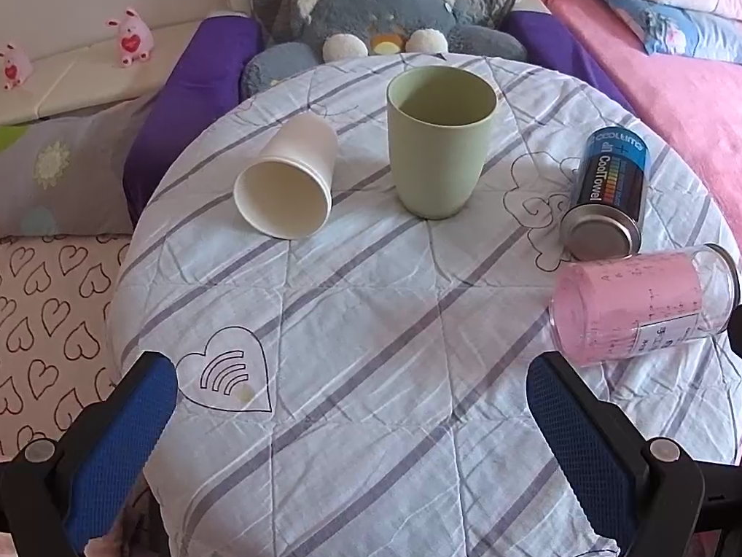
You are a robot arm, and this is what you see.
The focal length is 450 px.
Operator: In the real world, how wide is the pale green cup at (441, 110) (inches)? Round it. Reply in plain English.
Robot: From the image, the width of the pale green cup at (441, 110) is estimated at 3 inches.
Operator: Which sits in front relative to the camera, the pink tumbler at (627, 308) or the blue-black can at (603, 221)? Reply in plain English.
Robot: For the pink tumbler at (627, 308) versus the blue-black can at (603, 221), closer to the camera is the pink tumbler.
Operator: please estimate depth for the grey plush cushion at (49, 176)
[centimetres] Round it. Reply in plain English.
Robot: The distance between the lens and the grey plush cushion at (49, 176) is 92 centimetres.
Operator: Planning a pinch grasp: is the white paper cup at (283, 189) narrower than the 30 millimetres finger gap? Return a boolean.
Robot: False
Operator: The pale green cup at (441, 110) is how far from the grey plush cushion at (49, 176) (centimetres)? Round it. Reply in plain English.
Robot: Straight-line distance, the grey plush cushion at (49, 176) to the pale green cup at (441, 110): 99 centimetres.
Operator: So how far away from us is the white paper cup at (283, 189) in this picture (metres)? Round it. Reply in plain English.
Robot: The distance from the camera to the white paper cup at (283, 189) is 0.33 metres.
